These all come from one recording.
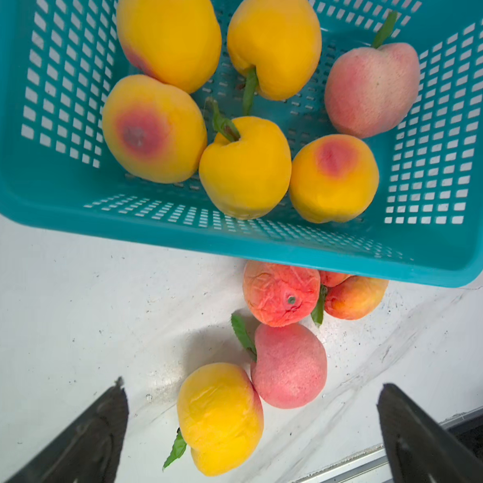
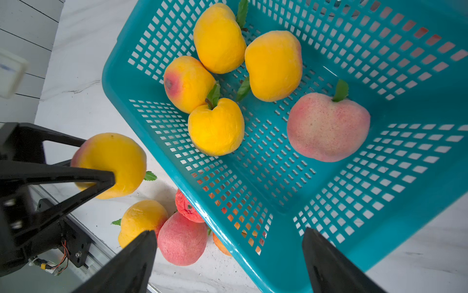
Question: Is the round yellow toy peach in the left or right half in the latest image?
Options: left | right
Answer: left

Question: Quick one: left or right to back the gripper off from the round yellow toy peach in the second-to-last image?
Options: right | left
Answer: right

